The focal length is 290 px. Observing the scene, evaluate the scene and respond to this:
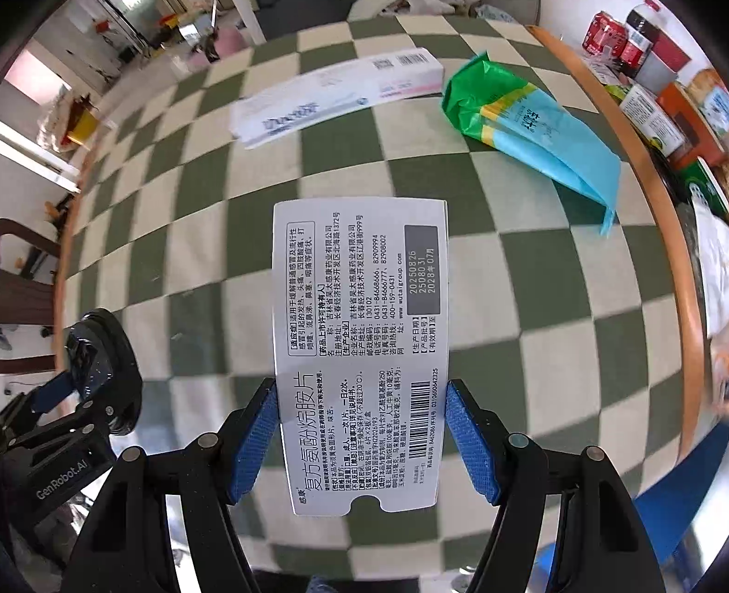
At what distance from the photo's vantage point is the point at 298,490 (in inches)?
4.44

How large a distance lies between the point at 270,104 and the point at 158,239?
190mm

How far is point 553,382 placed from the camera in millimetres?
171

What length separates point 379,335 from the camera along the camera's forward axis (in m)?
0.117

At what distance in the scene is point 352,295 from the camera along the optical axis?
11.8cm

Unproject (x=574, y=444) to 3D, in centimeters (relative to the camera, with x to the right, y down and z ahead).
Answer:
(17.0, 11.7, 15.9)

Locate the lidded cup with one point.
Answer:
(99, 360)

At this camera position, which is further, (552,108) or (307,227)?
(552,108)

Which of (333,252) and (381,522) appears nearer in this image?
(333,252)

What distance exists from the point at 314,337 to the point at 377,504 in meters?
0.153

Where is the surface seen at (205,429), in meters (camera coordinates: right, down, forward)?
(-0.137, 0.113, 0.198)

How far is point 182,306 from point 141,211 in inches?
6.05

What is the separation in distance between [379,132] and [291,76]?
0.527 ft

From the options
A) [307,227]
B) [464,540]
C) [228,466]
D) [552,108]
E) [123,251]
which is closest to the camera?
[228,466]

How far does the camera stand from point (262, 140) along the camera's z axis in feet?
0.794

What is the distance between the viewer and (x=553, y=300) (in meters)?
0.184

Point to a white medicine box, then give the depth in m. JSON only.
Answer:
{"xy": [360, 328], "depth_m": 0.118}

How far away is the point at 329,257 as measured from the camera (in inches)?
4.61

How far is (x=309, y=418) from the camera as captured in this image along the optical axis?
0.115 m
